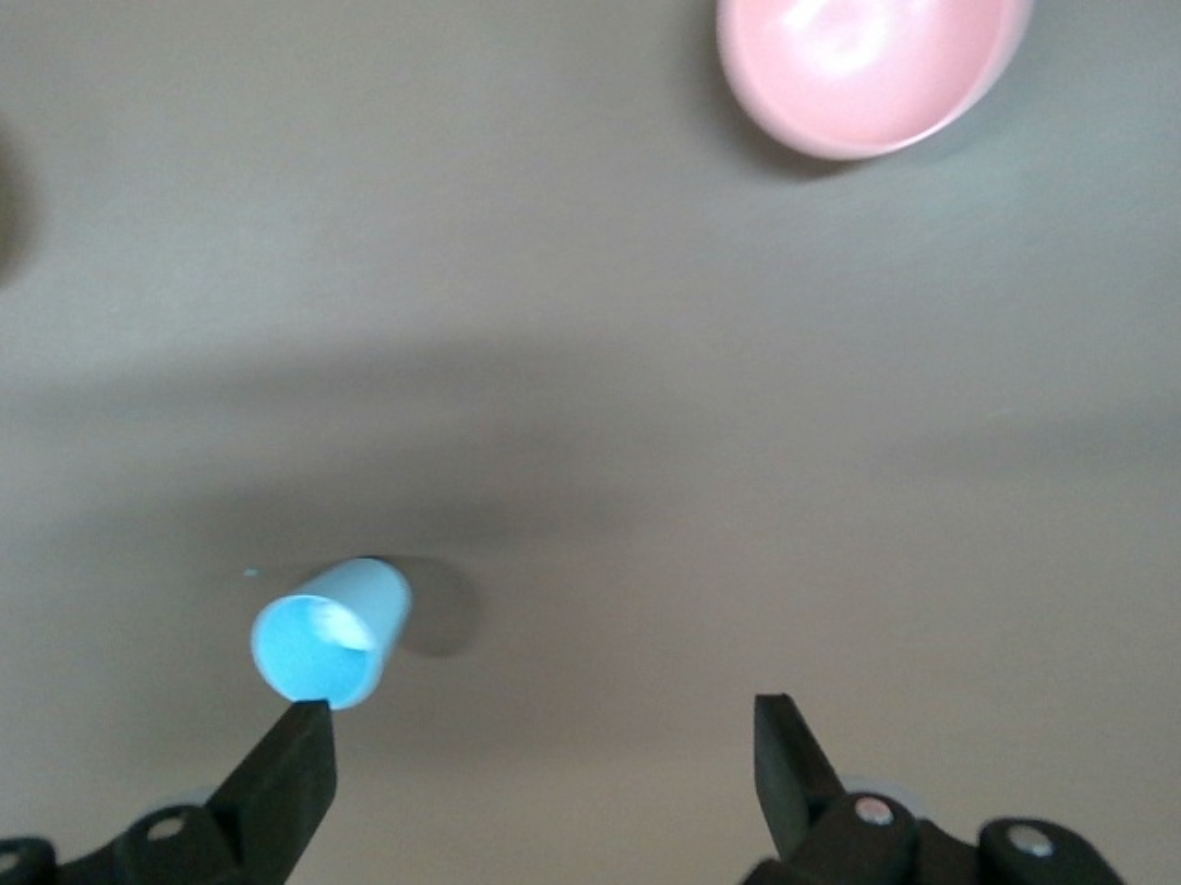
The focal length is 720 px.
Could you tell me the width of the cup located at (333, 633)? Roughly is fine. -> To fit around the cup located at (333, 633), the fingers should spread 0.10 metres.
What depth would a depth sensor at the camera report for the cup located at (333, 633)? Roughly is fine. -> The estimated depth of the cup located at (333, 633) from the camera is 0.46 metres.
